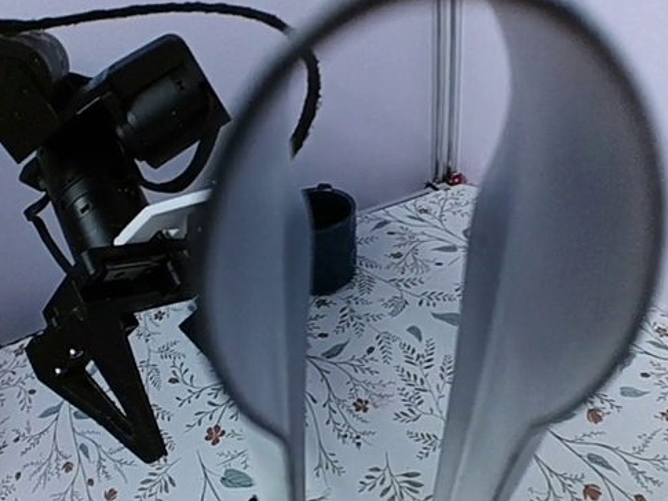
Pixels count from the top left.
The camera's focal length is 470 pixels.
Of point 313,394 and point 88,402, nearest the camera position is point 88,402.
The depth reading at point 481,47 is 58 cm.
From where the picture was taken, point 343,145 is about 64 cm away.
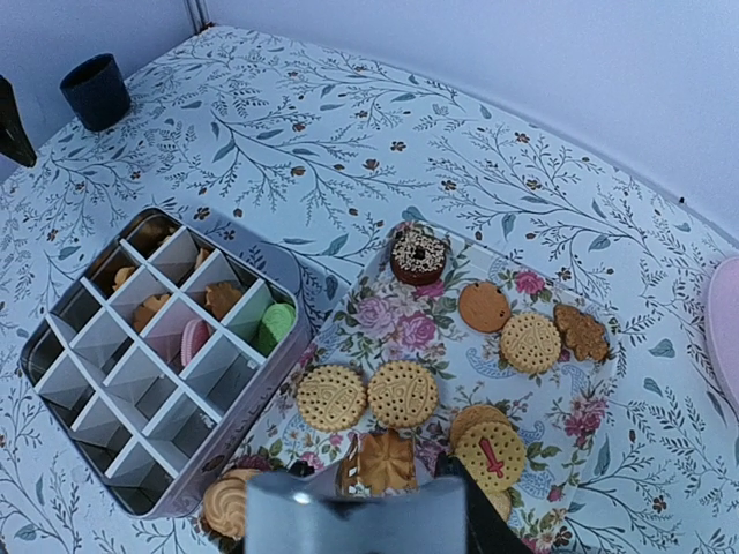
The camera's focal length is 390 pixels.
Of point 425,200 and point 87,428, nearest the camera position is point 87,428.
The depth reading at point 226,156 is 40 cm.
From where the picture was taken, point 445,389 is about 27 cm away.
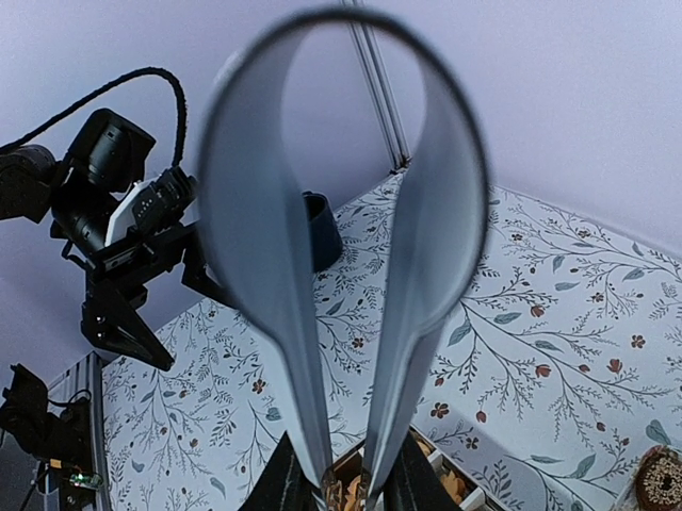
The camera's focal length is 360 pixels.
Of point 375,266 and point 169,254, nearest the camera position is point 169,254.
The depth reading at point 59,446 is 33 cm.
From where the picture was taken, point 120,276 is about 25 cm away.
